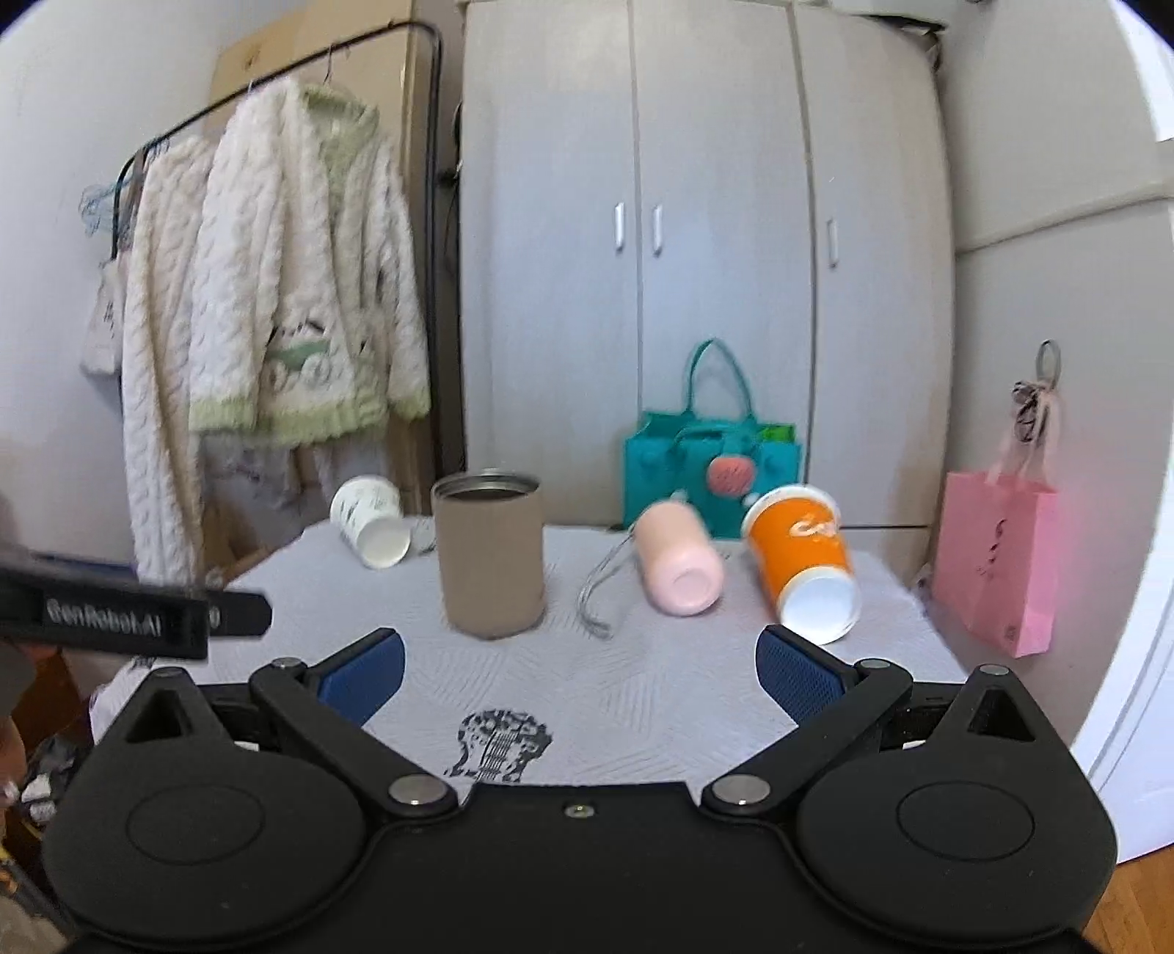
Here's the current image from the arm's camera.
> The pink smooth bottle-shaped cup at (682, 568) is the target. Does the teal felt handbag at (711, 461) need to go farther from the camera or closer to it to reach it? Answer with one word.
closer
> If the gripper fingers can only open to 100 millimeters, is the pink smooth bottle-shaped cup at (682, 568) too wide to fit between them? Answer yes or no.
no
